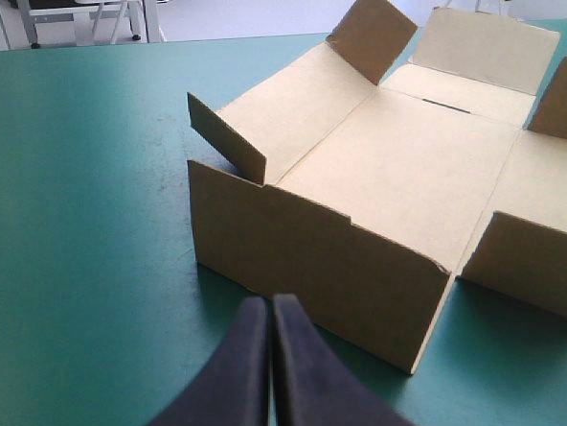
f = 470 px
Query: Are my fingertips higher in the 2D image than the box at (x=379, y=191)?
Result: No.
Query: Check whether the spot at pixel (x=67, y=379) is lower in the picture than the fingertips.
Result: Yes.
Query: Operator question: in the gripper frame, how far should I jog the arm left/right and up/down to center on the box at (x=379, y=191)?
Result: It's 4.4in to the right and 3.0in down.
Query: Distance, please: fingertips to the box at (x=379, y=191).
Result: It measures 13.9in.
